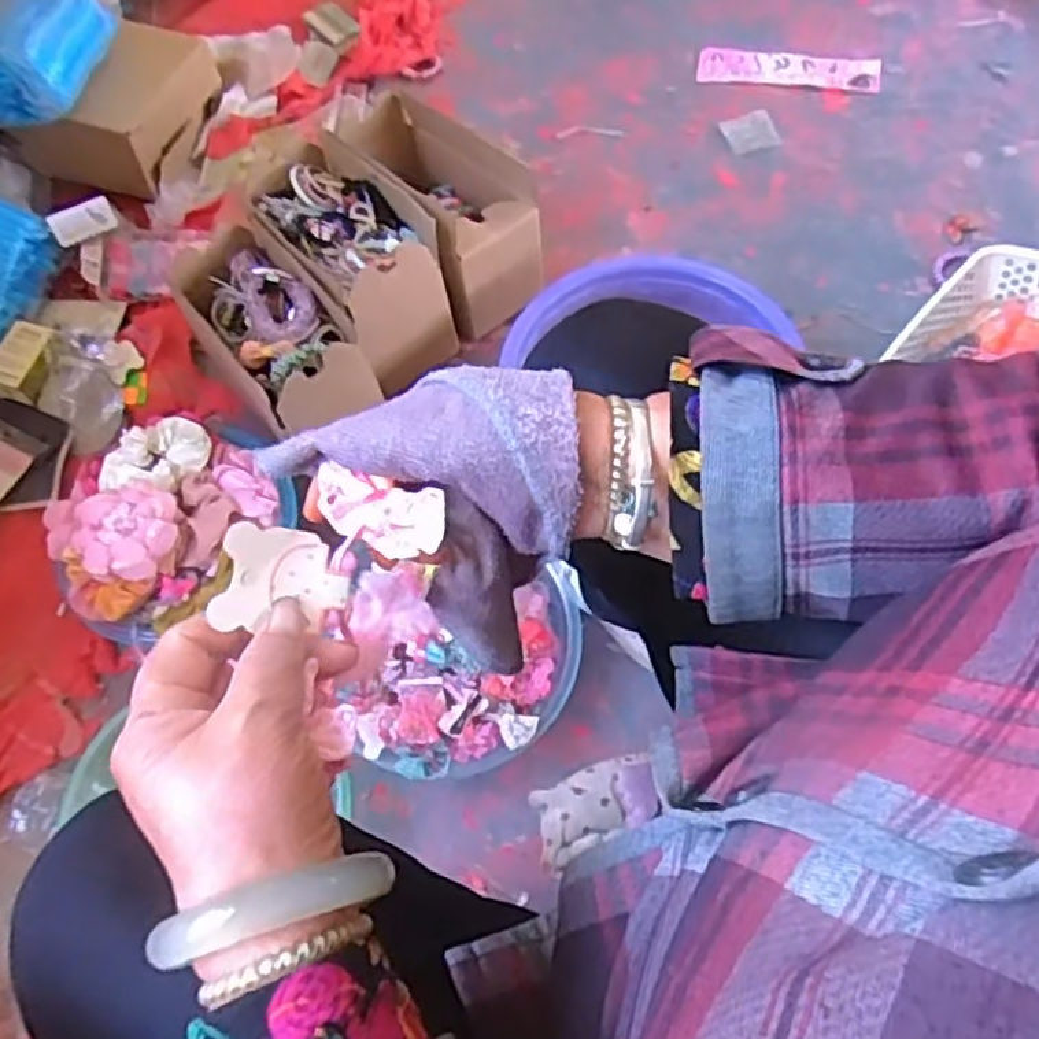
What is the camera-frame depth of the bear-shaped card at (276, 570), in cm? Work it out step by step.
Opposite edges: (210, 600), (346, 599)
Real span across the view ≈ 5.1 cm
Apparent span = sqrt((346 - 210)^2 + (600 - 599)^2) = 136 px
Focal length ≈ 870 px
Depth = focal length * real span / apparent span = 870 * 5.1 / 136 = 32.6 cm
